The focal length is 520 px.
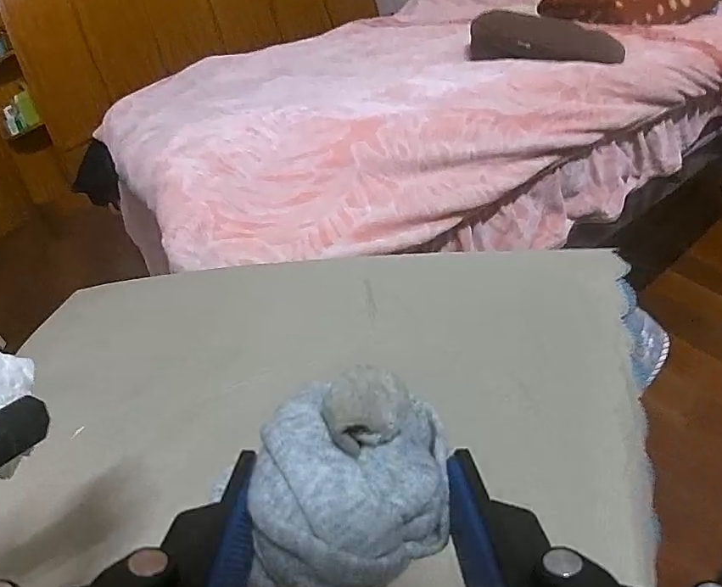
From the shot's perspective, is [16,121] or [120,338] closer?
[120,338]

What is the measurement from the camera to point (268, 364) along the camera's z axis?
366 mm

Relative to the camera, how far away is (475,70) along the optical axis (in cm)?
86.5

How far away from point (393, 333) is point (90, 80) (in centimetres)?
300.2

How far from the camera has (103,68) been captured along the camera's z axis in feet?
8.436

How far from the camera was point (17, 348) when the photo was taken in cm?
166.6

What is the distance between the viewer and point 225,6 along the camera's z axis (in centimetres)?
280.2

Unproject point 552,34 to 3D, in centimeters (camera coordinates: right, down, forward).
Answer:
(38.7, -53.6, 91.8)

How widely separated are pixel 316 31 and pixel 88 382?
3340 millimetres

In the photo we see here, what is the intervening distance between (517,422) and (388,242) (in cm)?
39.1

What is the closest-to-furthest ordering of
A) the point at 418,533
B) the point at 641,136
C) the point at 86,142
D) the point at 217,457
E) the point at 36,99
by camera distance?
the point at 418,533
the point at 217,457
the point at 641,136
the point at 36,99
the point at 86,142

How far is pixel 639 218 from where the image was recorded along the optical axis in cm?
90.0

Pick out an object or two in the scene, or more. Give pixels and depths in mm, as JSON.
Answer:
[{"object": "rolled grey sock", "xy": [346, 496], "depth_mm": 95}]

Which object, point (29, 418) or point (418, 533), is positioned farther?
point (29, 418)

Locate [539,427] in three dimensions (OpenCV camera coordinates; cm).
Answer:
(9.9, 7.3, 27.0)

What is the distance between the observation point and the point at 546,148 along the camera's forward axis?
0.754 m

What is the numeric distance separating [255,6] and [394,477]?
3439 mm

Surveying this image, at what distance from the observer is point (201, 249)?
608mm
